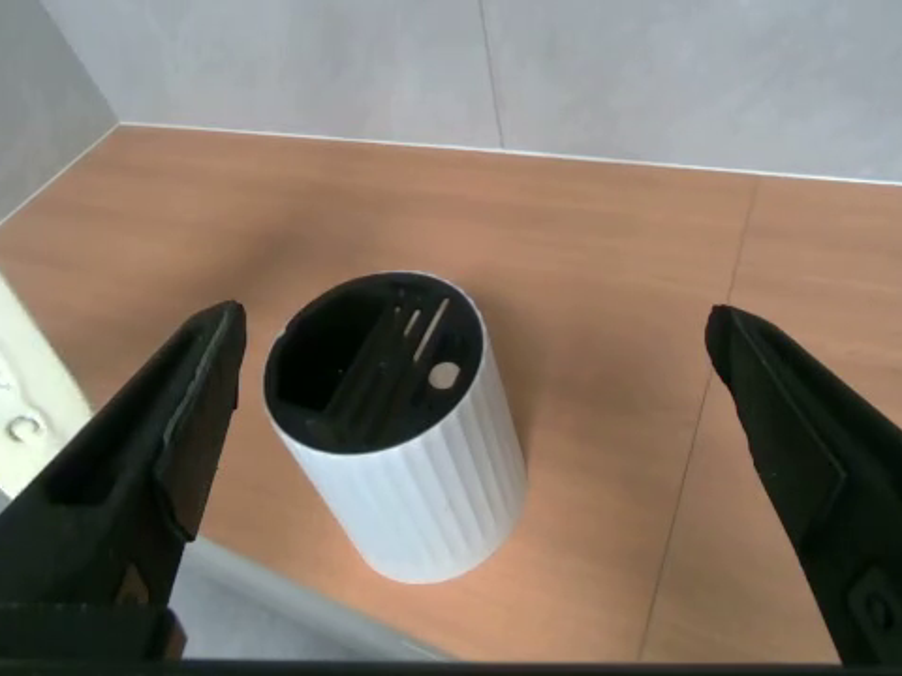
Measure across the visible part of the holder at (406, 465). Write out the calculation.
Actual span ≈ 24.4 cm
Endpoints: (350, 280), (441, 580)
Apparent span = sqrt((441 - 350)^2 + (580 - 280)^2) = 313 px
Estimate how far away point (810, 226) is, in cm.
64.0
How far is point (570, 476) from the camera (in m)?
0.530
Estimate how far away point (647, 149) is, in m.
0.719
